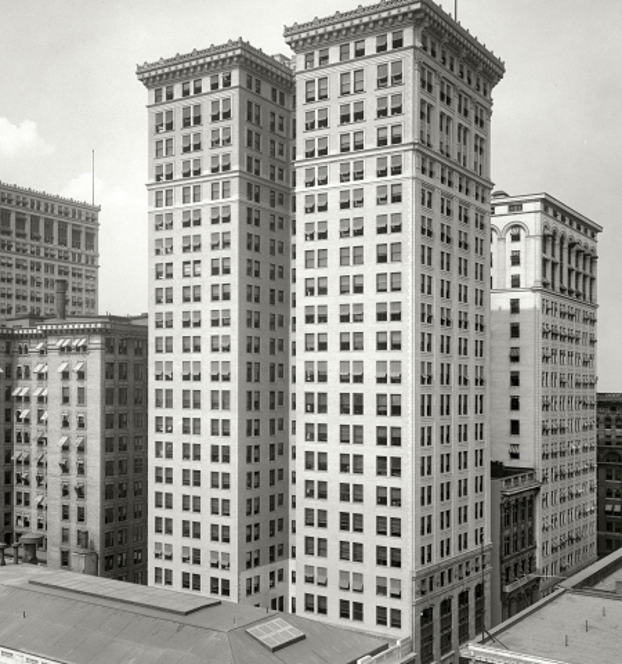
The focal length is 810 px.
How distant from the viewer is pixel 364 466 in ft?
257

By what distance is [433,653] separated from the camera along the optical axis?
76.5 metres

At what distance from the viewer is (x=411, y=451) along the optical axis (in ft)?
247

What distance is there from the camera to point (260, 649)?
5908 cm

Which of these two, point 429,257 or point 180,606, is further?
point 429,257

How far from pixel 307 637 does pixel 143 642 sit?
1278 centimetres

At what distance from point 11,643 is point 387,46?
63.7 m

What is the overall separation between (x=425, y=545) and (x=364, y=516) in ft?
21.0

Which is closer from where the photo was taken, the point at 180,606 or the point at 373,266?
the point at 180,606

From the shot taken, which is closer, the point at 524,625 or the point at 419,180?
the point at 524,625

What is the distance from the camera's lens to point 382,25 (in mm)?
80205

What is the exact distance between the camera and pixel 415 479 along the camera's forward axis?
75266mm

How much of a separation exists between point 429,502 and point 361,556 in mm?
8395

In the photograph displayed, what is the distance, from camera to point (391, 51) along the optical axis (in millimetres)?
79822

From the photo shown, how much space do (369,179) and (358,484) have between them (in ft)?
98.6

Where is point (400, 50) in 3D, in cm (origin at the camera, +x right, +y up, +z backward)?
(866, 2716, -7930)

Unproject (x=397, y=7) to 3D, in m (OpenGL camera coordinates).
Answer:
(8.28, 30.90, -78.46)

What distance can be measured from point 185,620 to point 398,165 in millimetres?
45778

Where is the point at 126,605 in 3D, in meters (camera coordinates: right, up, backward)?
(-15.62, -23.14, -68.16)

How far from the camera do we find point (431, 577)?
77186 millimetres

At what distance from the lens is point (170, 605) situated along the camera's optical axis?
6682 centimetres
